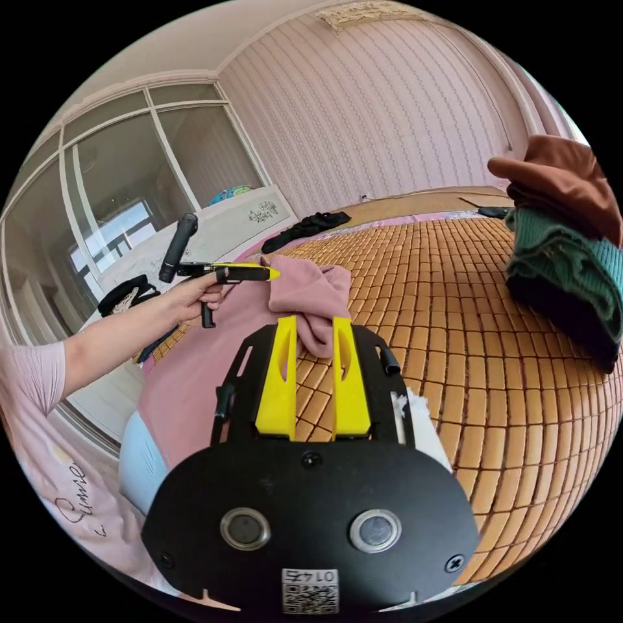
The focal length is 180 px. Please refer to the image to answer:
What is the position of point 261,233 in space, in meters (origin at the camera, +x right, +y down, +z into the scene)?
(-0.489, -0.793, 1.592)

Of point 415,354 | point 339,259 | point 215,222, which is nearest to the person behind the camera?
point 415,354

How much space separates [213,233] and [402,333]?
1.56m

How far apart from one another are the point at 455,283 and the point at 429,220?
427mm

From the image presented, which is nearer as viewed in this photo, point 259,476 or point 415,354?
point 259,476

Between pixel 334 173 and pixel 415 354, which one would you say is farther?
pixel 334 173

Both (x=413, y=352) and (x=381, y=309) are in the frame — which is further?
(x=381, y=309)

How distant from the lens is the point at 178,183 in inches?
42.19

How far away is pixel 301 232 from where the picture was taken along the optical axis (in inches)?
41.82

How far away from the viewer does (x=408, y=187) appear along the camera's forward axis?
1.25 metres

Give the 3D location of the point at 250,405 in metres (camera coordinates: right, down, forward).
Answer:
(-0.024, 0.035, 0.065)

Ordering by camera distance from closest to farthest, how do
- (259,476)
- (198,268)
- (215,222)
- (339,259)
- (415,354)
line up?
(259,476)
(415,354)
(198,268)
(339,259)
(215,222)

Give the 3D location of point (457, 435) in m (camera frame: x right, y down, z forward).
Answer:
(0.142, 0.115, 0.119)

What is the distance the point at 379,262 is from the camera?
1.419ft

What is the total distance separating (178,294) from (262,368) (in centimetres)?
28.2

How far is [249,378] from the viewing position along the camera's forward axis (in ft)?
0.25

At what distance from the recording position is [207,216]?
1.22 m

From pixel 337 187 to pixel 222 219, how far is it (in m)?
1.15

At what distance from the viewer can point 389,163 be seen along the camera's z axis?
1178 mm

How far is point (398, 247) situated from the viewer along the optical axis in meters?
0.45

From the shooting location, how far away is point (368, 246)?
0.54 meters

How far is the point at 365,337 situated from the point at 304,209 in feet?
7.14
